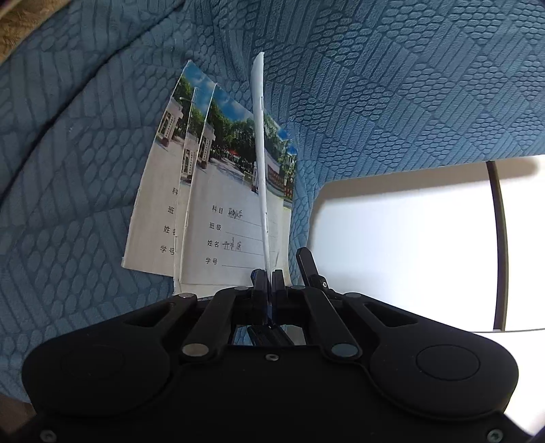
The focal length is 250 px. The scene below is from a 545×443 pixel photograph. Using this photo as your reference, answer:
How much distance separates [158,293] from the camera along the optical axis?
0.173 metres

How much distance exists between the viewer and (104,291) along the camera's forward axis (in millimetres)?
136

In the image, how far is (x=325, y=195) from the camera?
1.817 feet

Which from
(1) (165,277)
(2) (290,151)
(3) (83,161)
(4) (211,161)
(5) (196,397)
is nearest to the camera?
(5) (196,397)

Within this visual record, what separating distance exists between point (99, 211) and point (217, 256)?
118 mm

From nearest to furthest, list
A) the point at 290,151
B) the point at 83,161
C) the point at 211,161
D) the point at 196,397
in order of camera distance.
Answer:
the point at 196,397 < the point at 83,161 < the point at 211,161 < the point at 290,151

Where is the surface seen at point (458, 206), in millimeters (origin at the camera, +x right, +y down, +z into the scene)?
(346, -12, 390)

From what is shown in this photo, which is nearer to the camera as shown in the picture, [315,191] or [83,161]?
[83,161]

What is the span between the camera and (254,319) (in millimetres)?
95

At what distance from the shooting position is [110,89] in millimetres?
139

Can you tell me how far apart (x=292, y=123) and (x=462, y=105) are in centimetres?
24.4

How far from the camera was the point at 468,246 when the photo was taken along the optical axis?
351 mm

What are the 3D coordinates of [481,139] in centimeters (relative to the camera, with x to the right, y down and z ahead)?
(30.8, -11.0, 27.3)

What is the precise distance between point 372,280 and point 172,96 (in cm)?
42.8

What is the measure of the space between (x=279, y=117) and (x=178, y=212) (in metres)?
0.198

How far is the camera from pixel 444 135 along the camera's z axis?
295 millimetres

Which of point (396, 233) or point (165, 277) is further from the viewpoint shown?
point (396, 233)

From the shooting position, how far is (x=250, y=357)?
0.185 feet

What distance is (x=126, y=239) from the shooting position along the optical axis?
0.155 m

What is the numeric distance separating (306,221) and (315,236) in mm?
156

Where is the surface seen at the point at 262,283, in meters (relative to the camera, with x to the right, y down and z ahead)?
(-0.006, 0.033, 0.116)

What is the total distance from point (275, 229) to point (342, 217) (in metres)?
0.254

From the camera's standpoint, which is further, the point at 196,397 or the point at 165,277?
the point at 165,277
